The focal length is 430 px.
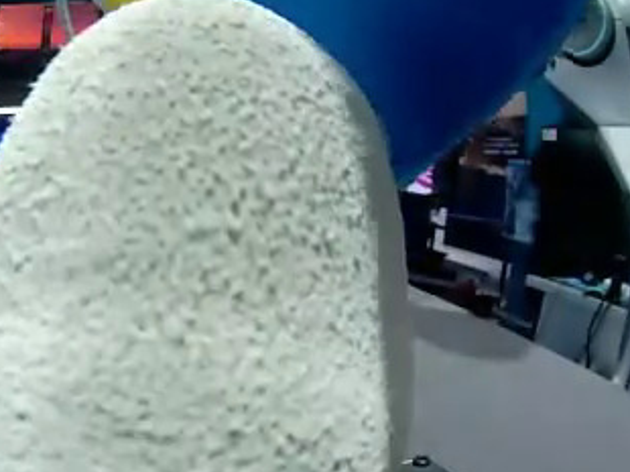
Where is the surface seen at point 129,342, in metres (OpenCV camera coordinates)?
(-0.020, 0.011, 0.042)

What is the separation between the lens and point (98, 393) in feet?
0.129

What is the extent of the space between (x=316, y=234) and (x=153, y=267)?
20mm

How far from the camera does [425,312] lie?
18.30 inches

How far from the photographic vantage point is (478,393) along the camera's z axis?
0.264m

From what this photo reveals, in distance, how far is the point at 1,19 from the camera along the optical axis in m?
3.793

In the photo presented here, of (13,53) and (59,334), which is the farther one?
(13,53)

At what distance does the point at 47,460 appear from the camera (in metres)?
0.036

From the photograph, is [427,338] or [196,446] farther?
[427,338]

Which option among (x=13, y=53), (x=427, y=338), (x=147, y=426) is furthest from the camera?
(x=13, y=53)

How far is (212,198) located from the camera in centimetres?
4.9

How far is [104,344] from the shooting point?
0.041 meters

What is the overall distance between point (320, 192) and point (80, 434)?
0.133ft

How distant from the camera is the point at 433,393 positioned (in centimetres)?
25.7

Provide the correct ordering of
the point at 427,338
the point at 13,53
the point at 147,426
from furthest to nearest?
the point at 13,53
the point at 427,338
the point at 147,426

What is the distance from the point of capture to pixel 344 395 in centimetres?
5.1

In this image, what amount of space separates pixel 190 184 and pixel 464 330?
0.413m

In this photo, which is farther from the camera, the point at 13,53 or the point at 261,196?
the point at 13,53

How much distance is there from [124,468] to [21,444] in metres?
0.013

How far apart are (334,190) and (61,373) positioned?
0.130ft

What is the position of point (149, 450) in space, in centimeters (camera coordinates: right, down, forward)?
(-1.6, 2.3, 3.9)

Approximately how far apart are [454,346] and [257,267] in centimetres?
34.8

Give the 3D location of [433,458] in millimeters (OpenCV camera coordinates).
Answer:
(64, 99, 181)
